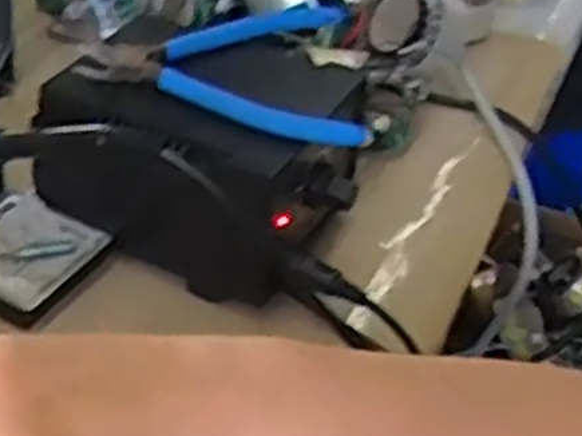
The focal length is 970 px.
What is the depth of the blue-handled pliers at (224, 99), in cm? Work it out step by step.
Opposite edges: (92, 61), (345, 10)
True span across the view: about 13.3 cm
Span in the image = sqrt((345 - 92)^2 + (61 - 10)^2) = 258 px
Depth = focal length * true span / span in the image = 970 * 13.3 / 258 = 50.0 cm
